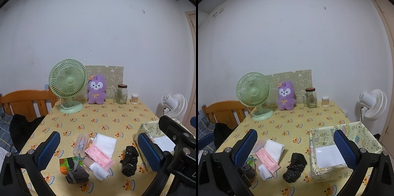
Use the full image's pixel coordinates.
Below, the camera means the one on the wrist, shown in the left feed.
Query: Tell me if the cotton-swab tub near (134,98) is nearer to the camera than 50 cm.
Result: no
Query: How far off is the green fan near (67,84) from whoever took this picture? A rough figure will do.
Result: Maybe 46 cm.
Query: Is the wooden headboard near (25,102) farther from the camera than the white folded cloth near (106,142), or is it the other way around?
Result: The wooden headboard lies farther out.
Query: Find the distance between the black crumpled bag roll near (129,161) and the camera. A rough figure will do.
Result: Looks like 22 cm.
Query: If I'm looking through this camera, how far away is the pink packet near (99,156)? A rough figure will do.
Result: 24 cm, roughly.
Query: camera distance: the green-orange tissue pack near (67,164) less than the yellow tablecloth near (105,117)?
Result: yes
